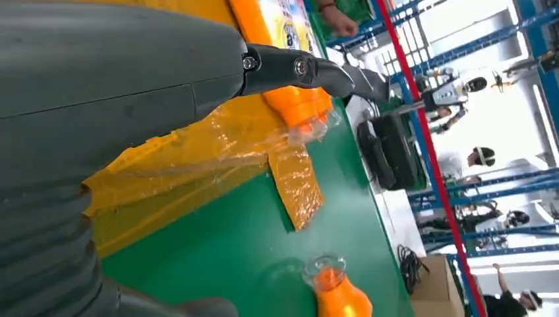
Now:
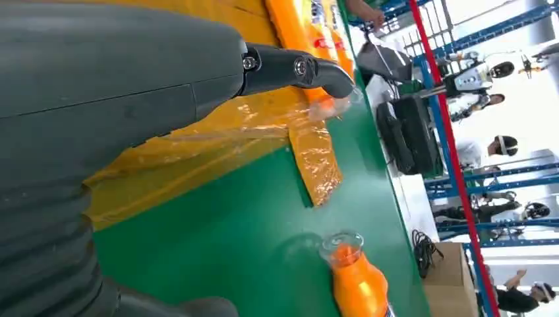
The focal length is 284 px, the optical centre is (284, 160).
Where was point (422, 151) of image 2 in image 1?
[402, 167]
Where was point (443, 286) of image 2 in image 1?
[430, 301]
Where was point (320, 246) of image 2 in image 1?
[303, 271]
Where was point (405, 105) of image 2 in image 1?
[384, 123]
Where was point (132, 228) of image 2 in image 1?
[105, 269]
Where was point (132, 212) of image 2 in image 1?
[106, 252]
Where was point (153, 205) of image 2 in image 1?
[127, 243]
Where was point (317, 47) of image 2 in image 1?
hidden
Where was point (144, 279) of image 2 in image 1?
out of view
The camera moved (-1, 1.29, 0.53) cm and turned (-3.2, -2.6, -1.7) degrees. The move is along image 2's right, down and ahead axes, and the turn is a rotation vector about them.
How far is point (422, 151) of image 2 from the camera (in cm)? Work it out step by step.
Match in image 1: (402, 167)
Lens distortion: small
With the camera's turn undone = (402, 167) rotated by (3.2, 2.6, 1.7) degrees = (417, 155)
Shift in x = 417 - 422 = -5 px, too small to triangulate
Depth ≈ 85.9 cm
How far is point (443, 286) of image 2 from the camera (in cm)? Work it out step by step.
Match in image 1: (430, 301)
Lens distortion: small
With the camera's turn undone = (430, 301) rotated by (3.2, 2.6, 1.7) degrees = (438, 289)
Shift in x = 438 - 443 = -5 px, too small to triangulate
Depth ≈ 75.3 cm
